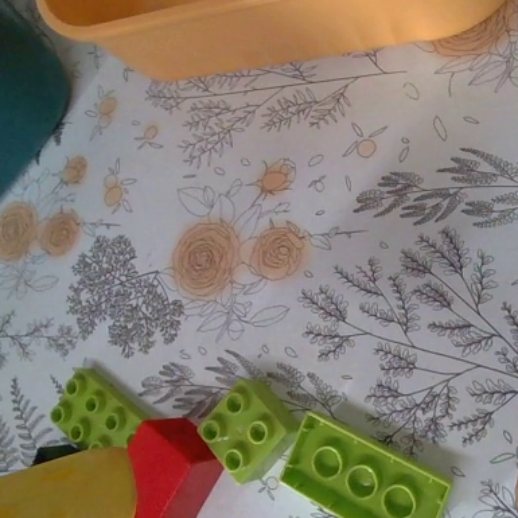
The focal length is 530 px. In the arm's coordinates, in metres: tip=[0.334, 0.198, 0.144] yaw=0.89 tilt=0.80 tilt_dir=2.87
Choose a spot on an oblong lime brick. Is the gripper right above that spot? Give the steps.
Oblong lime brick: at (363, 483)
Spot straight below the gripper: (447, 441)
Error right in the picture ≈ -0.033 m
Error up in the picture ≈ -0.016 m
Picture right, in the arm's axes = (cos(yaw), sin(yaw)) = (cos(0.89), sin(0.89)) = (0.629, 0.777)
Picture up, in the arm's axes = (-sin(yaw), cos(yaw)) = (-0.777, 0.629)
Move = error right × picture right + error up × picture up = -0.033 × (0.629, 0.777) + (-0.016) × (-0.777, 0.629) = (-0.008, -0.036) m
Goal = tip + move = (0.334, 0.198) + (-0.008, -0.036) = (0.326, 0.162) m
Length of the move = √((-0.008)² + (-0.036)²) = 0.037 m
Lined up (within 0.02 m)? 0.037 ≥ 0.02, so no
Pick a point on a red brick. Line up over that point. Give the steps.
Red brick: at (171, 474)
Spot straight below the gripper: (447, 441)
Error right in the picture ≈ -0.108 m
Error up in the picture ≈ -0.011 m
Picture right, in the arm's axes = (cos(yaw), sin(yaw)) = (cos(0.89), sin(0.89)) = (0.629, 0.777)
Picture up, in the arm's axes = (-sin(yaw), cos(yaw)) = (-0.777, 0.629)
Move = error right × picture right + error up × picture up = -0.108 × (0.629, 0.777) + (-0.011) × (-0.777, 0.629) = (-0.059, -0.091) m
Goal = tip + move = (0.334, 0.198) + (-0.059, -0.091) = (0.275, 0.107) m
Length of the move = √((-0.059)² + (-0.091)²) = 0.108 m
Lined up already (within 0.02 m)? 0.108 ≥ 0.02, so no
